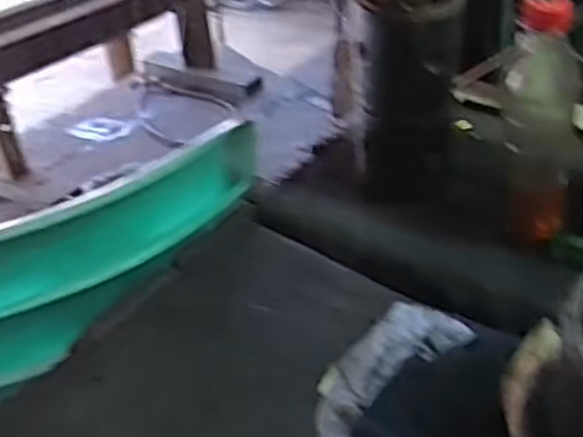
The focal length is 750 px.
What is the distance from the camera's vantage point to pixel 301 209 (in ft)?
2.106

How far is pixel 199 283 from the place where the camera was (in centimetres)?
57.0

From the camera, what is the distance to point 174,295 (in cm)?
56.1

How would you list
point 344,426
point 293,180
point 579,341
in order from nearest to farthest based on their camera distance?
point 579,341
point 344,426
point 293,180

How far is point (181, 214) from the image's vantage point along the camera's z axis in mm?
619

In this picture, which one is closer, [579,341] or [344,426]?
[579,341]

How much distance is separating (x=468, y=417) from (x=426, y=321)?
3.52 inches

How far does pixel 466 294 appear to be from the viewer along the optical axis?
546mm

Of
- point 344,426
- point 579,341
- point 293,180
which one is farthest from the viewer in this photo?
point 293,180

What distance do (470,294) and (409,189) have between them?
15.0 cm

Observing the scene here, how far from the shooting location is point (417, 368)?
479mm

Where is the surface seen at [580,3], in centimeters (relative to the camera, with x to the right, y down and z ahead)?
(26.4, -19.5, 64.7)

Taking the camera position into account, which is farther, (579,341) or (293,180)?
(293,180)

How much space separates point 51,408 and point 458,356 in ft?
0.842

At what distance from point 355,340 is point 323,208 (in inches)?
6.44

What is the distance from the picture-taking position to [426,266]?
1.898 ft

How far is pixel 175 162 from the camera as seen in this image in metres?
0.605

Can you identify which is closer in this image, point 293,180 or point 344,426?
point 344,426

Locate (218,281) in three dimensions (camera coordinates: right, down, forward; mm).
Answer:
(-50, 47, 570)

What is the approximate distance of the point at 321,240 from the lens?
611 mm

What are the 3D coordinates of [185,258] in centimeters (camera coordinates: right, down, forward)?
(-7.7, 3.1, 59.5)

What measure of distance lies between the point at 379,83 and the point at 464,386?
0.810 feet

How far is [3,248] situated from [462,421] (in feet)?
1.101
